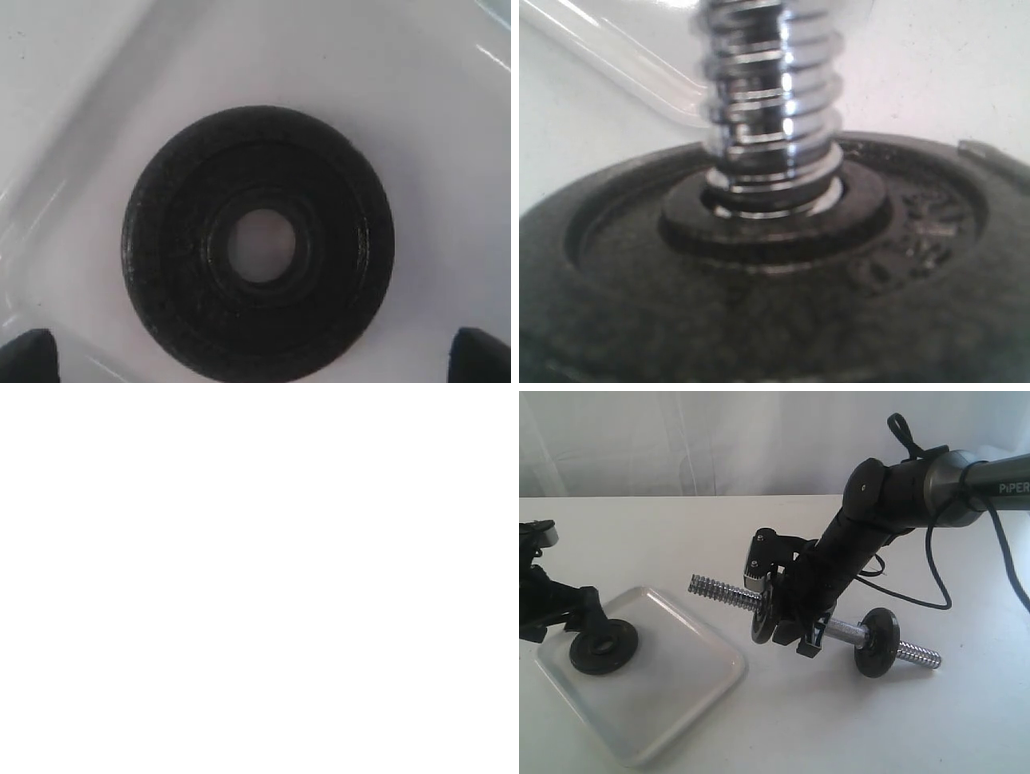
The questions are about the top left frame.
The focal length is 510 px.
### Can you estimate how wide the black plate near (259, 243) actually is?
approx. 9.3 centimeters

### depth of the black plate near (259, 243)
approx. 18.2 centimeters

